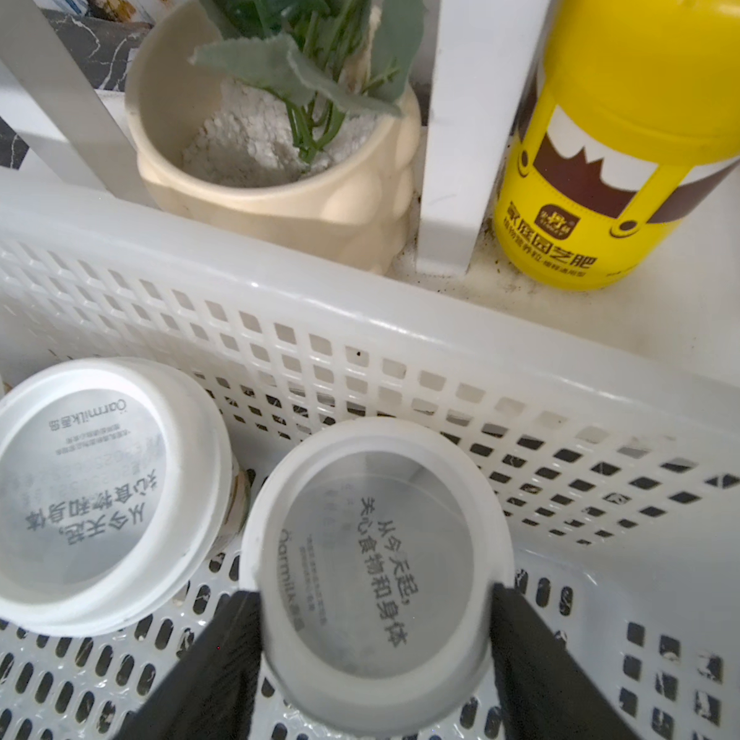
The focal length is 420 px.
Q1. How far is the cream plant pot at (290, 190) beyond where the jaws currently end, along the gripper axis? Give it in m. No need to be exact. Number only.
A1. 0.07

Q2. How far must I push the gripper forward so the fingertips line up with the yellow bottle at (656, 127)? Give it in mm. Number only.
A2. 69

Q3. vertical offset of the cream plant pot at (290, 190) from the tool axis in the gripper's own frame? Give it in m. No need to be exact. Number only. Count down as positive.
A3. -0.08

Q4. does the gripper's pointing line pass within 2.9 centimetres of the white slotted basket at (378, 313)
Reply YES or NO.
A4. NO

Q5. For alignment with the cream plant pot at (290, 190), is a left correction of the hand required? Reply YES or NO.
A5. YES

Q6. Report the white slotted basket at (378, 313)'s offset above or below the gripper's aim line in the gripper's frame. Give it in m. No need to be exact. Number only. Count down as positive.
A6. -0.06

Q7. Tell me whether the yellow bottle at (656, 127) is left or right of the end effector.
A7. right

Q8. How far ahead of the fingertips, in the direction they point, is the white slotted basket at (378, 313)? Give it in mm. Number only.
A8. 32

